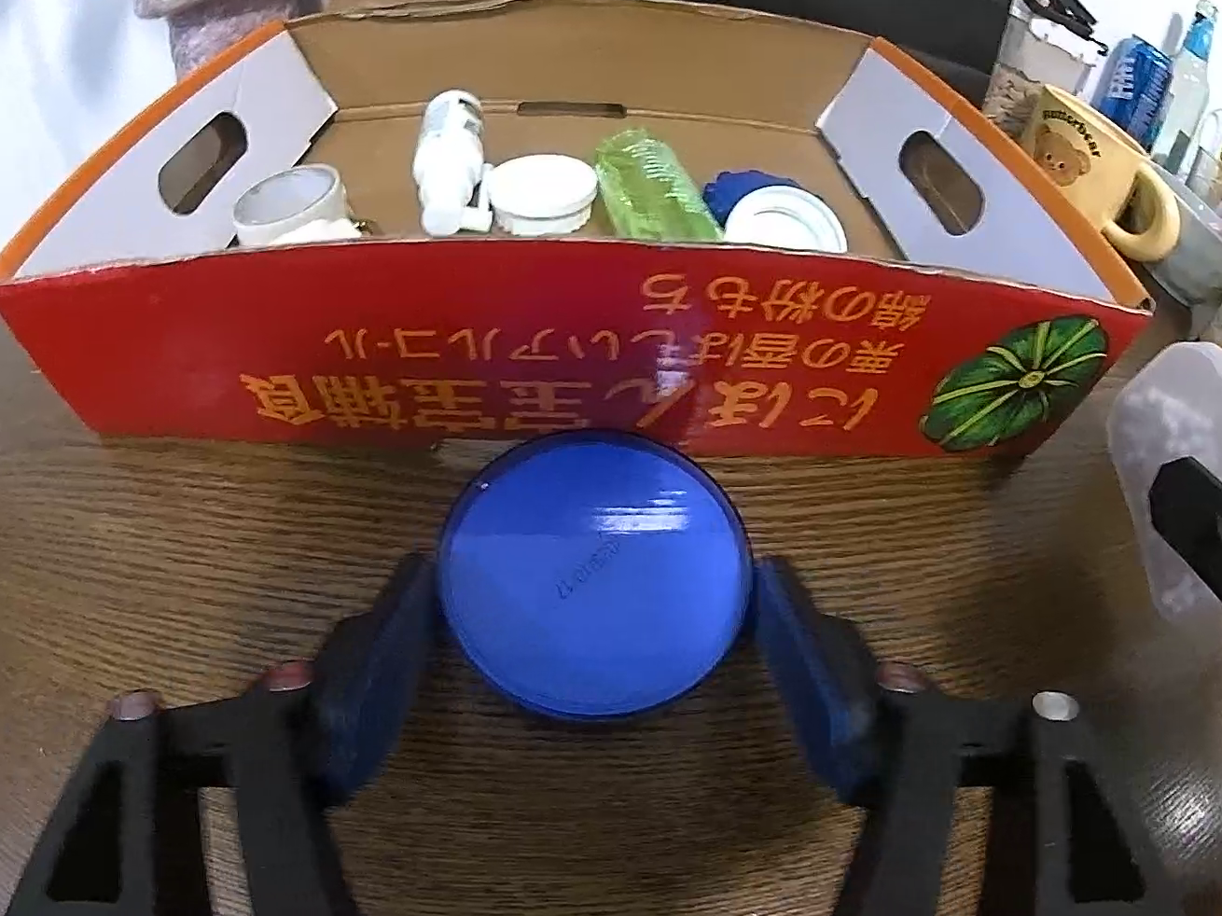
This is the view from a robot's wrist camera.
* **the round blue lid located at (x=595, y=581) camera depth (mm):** 112
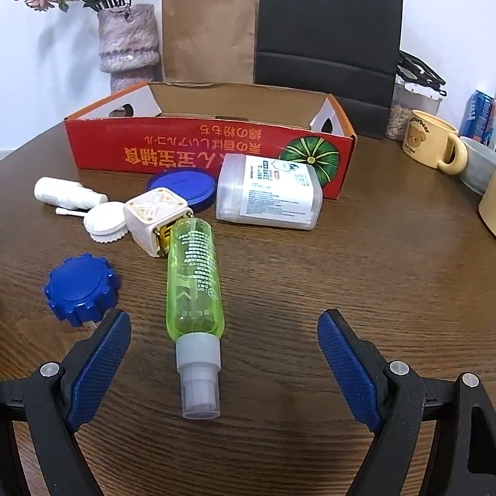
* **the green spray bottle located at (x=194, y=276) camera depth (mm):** 154
